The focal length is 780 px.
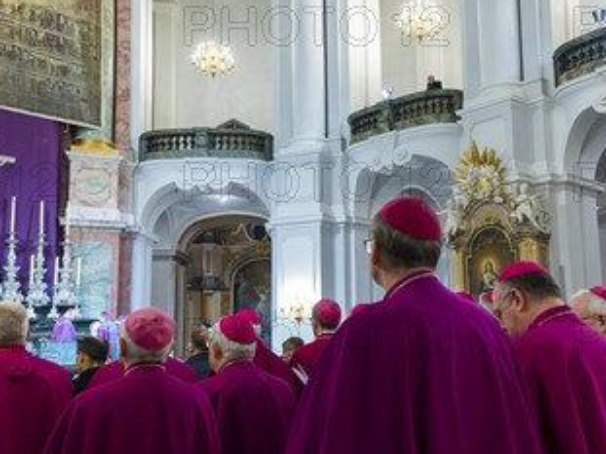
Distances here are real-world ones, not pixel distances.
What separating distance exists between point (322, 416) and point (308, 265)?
13.8 metres

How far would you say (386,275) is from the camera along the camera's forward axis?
2426mm

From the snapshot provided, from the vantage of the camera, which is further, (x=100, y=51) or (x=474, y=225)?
(x=100, y=51)

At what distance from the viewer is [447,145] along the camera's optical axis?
14695mm

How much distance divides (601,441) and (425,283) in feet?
2.79

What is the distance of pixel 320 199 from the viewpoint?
16354 millimetres

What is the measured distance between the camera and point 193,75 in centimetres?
2341

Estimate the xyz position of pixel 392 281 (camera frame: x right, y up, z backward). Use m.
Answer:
(0.28, -0.17, -2.40)

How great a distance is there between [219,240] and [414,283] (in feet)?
75.3

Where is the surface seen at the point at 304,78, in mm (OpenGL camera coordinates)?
(63, 3226, -17120)

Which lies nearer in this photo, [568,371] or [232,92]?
[568,371]

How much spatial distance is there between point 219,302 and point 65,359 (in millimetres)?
11683

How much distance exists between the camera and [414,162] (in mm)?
15253

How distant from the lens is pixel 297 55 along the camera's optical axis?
681 inches

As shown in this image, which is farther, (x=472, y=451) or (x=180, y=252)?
(x=180, y=252)

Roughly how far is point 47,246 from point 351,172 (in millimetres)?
6321

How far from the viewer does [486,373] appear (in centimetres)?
228

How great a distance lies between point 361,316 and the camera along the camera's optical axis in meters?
2.29

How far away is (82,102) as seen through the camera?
17.2 m

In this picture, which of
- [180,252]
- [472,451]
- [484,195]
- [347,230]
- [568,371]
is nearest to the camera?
[472,451]

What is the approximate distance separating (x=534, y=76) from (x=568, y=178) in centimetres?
187

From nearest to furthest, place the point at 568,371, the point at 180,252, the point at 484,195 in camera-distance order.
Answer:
the point at 568,371 → the point at 484,195 → the point at 180,252

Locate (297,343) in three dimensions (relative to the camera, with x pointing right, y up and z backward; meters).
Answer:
(-0.05, -1.13, -7.53)
